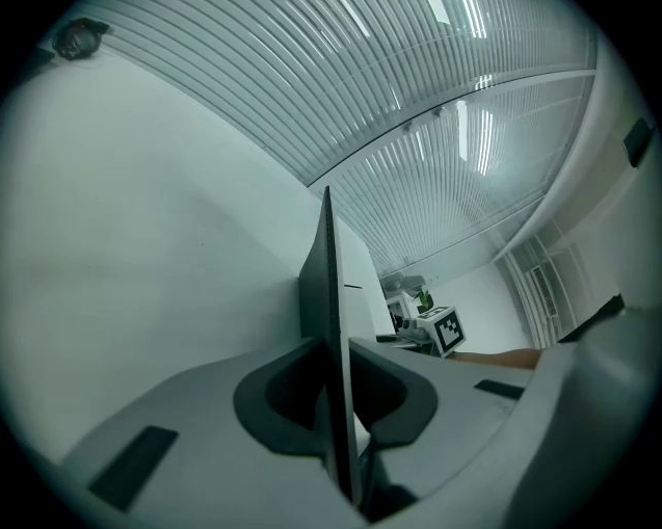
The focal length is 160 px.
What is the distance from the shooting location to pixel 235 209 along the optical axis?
202mm

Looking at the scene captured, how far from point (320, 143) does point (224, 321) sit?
43.9 centimetres

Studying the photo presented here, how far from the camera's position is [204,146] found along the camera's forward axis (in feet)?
0.578

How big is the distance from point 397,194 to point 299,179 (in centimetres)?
39.7

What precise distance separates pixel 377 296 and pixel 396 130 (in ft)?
1.922

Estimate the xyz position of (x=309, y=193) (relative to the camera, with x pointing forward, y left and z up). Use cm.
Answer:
(44.5, 6.6, 21.3)

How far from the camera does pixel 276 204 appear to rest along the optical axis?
29.2 centimetres

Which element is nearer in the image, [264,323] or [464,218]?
[264,323]

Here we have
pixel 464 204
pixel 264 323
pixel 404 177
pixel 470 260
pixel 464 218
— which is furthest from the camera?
pixel 470 260

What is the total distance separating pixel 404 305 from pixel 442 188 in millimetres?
1190

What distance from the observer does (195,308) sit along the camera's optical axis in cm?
12.1

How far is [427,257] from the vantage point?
1.363 m

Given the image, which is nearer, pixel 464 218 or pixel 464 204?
pixel 464 204

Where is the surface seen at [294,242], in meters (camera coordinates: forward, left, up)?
(0.293, 0.069, 0.042)

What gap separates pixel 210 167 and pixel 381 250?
975mm

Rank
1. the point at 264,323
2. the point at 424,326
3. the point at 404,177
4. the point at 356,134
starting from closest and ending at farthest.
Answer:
the point at 264,323
the point at 424,326
the point at 356,134
the point at 404,177

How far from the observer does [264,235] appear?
0.235 meters

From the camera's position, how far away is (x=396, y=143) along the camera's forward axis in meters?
0.384

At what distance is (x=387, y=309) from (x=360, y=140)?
0.653m

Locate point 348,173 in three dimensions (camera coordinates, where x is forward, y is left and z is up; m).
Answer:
(0.453, -0.056, 0.290)

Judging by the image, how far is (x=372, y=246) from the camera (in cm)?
92.4

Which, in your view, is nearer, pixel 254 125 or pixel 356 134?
pixel 254 125

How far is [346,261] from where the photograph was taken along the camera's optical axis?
1.643 ft
